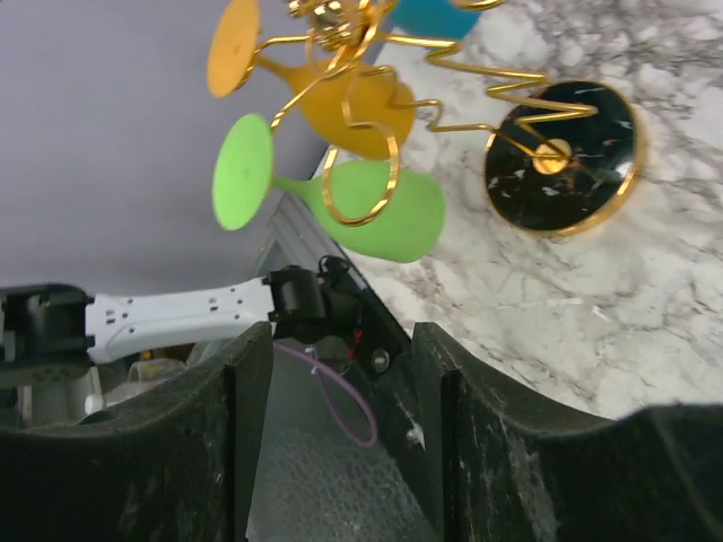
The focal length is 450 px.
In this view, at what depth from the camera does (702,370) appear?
1.138 feet

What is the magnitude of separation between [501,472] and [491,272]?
0.447m

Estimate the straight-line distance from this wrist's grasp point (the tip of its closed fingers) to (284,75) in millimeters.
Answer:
277

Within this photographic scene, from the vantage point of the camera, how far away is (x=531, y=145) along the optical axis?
0.448 metres

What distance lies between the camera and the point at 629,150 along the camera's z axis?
383mm

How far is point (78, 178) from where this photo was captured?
0.611 meters

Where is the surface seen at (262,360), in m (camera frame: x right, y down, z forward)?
(-0.029, 0.026, 0.129)

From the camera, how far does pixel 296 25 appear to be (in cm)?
62.0

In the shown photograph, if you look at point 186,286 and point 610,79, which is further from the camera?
point 186,286

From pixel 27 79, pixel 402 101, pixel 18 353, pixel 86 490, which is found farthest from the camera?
pixel 27 79

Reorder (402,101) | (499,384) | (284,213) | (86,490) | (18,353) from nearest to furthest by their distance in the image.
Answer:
(86,490)
(499,384)
(402,101)
(18,353)
(284,213)

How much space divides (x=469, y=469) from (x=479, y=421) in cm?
1.2

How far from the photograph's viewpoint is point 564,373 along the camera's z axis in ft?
1.386

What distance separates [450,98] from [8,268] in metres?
0.669

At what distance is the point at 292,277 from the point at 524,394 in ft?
1.537

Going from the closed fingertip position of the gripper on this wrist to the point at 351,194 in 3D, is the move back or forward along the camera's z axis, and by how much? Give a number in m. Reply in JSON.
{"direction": "forward", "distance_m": 0.181}

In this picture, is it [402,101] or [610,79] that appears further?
[610,79]

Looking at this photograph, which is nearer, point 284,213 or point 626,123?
point 626,123

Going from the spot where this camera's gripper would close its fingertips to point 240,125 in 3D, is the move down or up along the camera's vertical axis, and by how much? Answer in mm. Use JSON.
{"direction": "up", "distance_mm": 115}

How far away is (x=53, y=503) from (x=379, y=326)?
556 millimetres

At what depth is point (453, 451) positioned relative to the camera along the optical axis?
0.091 meters

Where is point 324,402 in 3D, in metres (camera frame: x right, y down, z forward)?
(-0.058, 0.192, 0.660)

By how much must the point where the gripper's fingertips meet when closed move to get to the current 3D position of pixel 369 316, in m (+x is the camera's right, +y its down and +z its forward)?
(0.016, 0.042, 0.462)

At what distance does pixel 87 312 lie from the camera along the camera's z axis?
44.7 centimetres

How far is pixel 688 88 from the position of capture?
1.233 ft

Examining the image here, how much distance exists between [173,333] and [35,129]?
33.1 centimetres

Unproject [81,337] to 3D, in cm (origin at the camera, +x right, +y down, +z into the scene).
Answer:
(-28.2, 6.4, 44.1)
